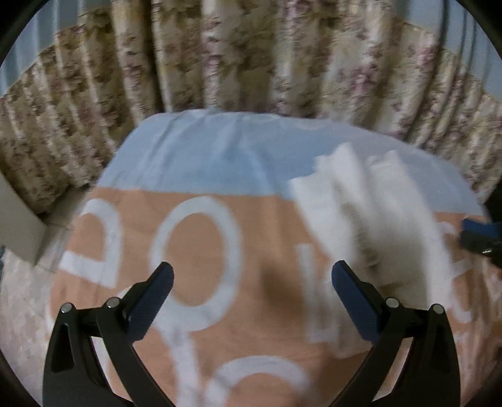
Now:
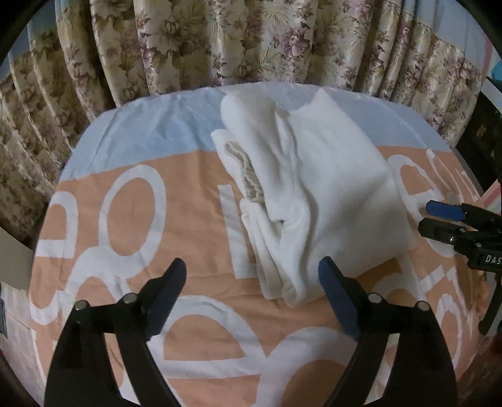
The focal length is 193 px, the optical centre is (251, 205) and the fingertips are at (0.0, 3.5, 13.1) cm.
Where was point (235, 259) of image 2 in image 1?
[310, 324]
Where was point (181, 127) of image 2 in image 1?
[251, 160]
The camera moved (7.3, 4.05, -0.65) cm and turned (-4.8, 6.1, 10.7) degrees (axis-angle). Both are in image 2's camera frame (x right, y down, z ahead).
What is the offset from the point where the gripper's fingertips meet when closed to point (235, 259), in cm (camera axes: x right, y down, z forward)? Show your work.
Same point in image 1: (310, 324)
Lens distortion: too large to triangulate
Depth by eye ~ 17.6 cm
Right of the camera = (x - centre x) * depth / focal length = (235 - 251) * 17.6 / 193 = -1.5 cm
Down from the camera = (y - centre y) * depth / focal length = (259 - 205) * 17.6 / 193 = 4.9 cm
From the fingertips = (right, down, depth) - fingertips = (-1.5, 4.9, 17.6) - (0.0, 3.5, 13.1) = (-1.5, 1.4, 4.5) cm
Is that point where the fingertips would close? no
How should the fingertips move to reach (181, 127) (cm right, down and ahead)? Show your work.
Same point in image 1: (251, 160)
Lens distortion: too large to triangulate
Depth by eye ~ 28.6 cm
Right of the camera ~ -11.6 cm
Down from the camera ~ -13.0 cm
From the fingertips = (right, down, depth) - fingertips = (-11.6, -13.0, 28.6) - (0.0, 3.5, 13.1) = (-11.6, -16.5, 15.5) cm
Is that point where the fingertips would close? no
